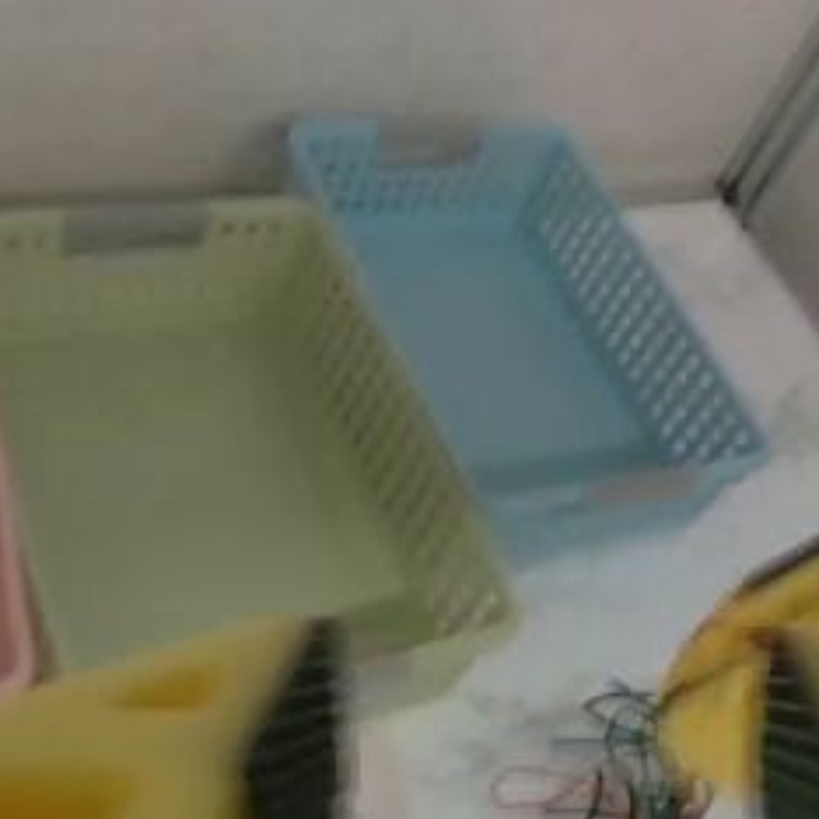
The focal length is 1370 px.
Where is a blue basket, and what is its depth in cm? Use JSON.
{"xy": [589, 414], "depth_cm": 87.4}
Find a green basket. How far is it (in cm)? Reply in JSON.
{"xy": [222, 442], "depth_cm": 74.7}
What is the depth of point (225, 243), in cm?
77.7
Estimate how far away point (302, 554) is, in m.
0.717
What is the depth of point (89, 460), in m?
0.707
